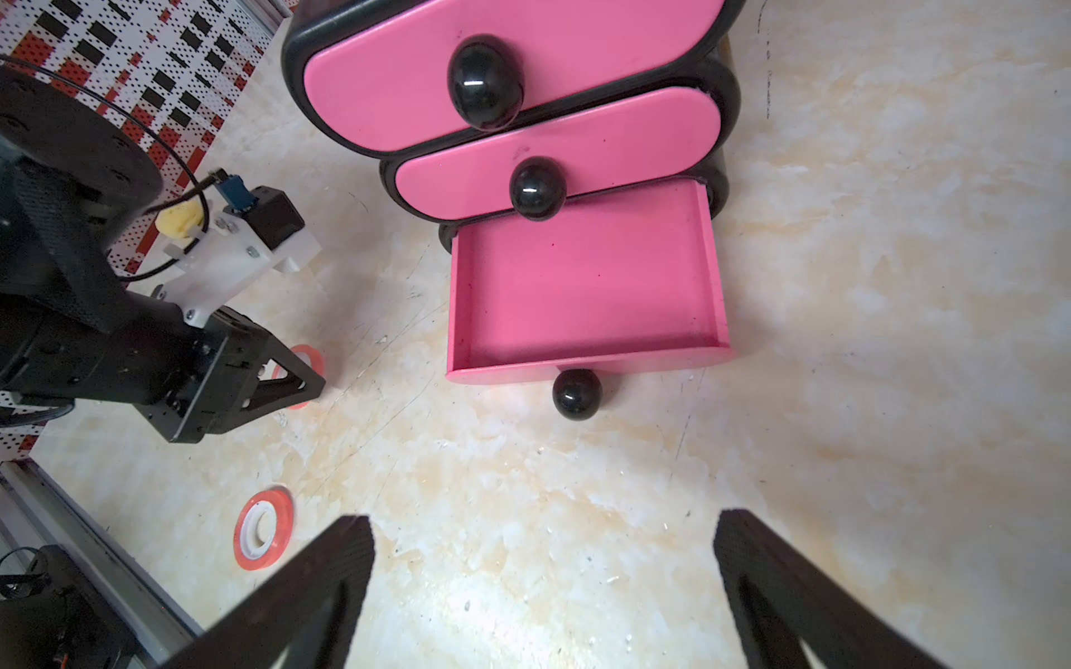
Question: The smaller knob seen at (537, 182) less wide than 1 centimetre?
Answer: no

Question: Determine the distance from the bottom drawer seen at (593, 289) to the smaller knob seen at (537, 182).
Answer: 9.4 centimetres

